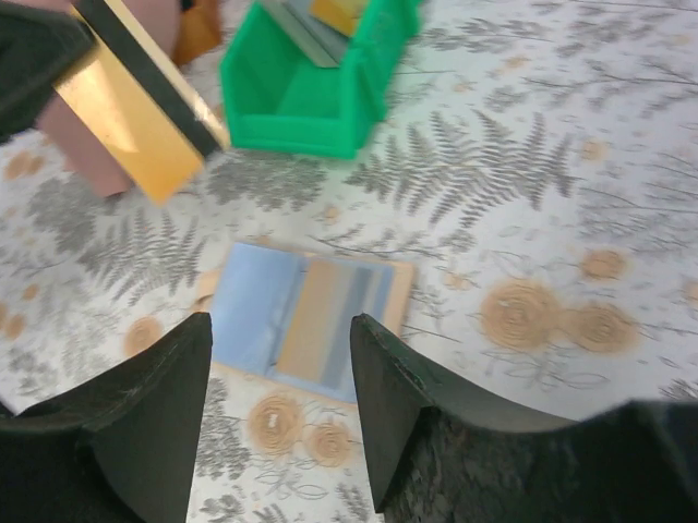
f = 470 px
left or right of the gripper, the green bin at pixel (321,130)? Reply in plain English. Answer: The side of the gripper that the green bin is on is the right.
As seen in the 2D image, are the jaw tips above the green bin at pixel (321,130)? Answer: No.
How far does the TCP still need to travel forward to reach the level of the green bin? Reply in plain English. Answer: In the gripper's forward direction, the gap from the tips to the green bin measures 223 mm.
